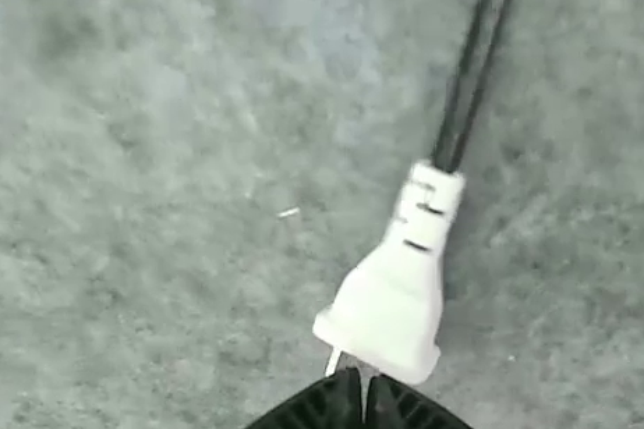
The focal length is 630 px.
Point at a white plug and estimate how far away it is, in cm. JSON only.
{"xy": [384, 314], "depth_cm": 12.1}
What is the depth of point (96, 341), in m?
0.14
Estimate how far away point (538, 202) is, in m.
0.11
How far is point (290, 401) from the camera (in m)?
0.11
